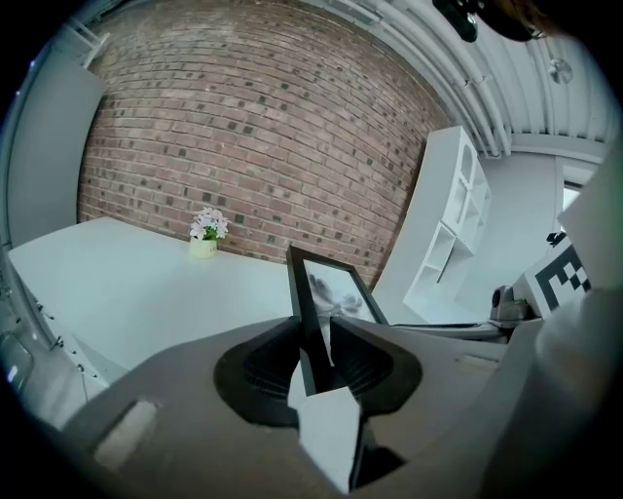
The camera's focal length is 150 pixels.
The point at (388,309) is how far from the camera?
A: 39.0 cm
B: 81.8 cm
B
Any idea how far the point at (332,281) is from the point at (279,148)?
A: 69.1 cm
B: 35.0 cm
A
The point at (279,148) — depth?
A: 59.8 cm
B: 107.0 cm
A
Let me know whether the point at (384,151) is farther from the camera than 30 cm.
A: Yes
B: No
A
